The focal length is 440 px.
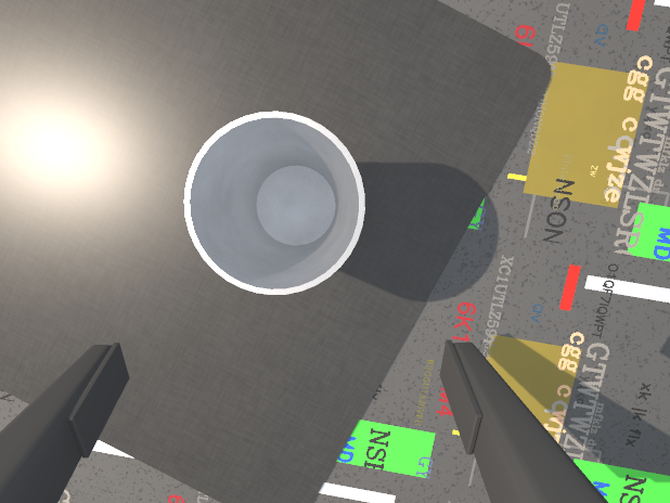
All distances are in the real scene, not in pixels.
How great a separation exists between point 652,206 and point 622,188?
0.97 inches

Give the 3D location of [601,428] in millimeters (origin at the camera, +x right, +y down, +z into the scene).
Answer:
(199, 133, 334)

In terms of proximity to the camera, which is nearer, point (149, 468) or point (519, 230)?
point (519, 230)

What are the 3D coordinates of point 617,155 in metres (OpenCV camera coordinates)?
(0.196, -0.067, 0.314)

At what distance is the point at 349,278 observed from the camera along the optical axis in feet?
1.07

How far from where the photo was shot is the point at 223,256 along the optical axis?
0.23 meters

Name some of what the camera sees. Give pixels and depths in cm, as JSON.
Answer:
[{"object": "cup", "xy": [274, 203], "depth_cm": 31.6}]

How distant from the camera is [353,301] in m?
0.33

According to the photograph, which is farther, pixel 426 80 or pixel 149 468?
pixel 149 468

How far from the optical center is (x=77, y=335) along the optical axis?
0.33 m

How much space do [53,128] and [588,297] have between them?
1.343ft

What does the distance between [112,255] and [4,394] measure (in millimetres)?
148

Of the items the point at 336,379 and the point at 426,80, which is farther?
the point at 336,379

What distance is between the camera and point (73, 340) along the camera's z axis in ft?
1.10

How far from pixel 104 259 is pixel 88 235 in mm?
21

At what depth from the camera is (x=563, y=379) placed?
1.087 feet

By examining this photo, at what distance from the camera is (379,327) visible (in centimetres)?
32.8

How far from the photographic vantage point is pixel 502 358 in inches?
13.01
